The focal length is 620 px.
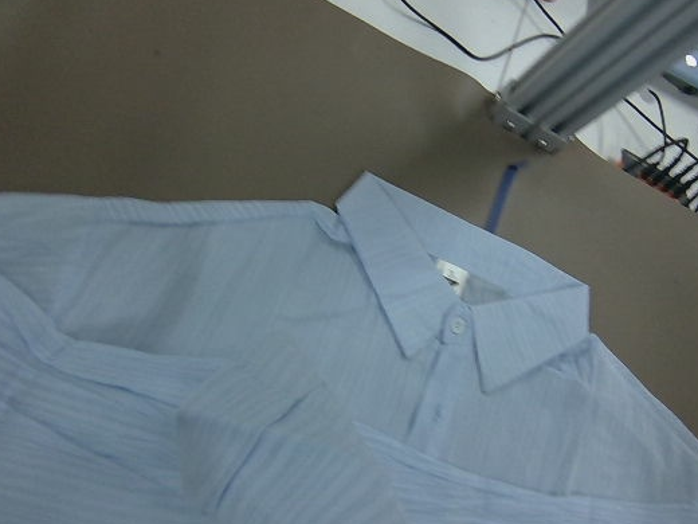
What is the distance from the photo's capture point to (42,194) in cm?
36.5

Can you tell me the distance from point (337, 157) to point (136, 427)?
0.22 m

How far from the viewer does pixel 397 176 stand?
0.46 m

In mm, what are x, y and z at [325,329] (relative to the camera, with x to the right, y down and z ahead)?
(-15, 44, 403)

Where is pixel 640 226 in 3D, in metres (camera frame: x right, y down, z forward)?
(0.257, -0.031, 0.540)

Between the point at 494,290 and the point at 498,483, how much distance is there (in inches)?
5.31

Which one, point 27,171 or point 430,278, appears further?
point 430,278

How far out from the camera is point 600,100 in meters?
0.46

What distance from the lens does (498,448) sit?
42.7 centimetres

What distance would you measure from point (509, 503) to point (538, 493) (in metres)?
0.03

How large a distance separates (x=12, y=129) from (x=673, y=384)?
0.51 m

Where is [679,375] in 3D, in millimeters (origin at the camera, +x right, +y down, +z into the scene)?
(277, 95, 511)

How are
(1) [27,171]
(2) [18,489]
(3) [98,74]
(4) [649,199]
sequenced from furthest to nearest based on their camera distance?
(4) [649,199] > (3) [98,74] > (1) [27,171] > (2) [18,489]

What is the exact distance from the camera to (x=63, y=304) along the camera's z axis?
352 mm

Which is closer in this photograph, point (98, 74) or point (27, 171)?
point (27, 171)

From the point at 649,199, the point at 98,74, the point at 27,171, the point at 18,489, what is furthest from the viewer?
the point at 649,199

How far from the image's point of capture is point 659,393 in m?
0.50

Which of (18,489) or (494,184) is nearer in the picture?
(18,489)

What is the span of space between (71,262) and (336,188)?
17.4 cm

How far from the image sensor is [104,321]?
35.7 centimetres

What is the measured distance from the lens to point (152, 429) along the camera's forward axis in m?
0.35

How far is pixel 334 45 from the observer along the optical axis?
18.47 inches
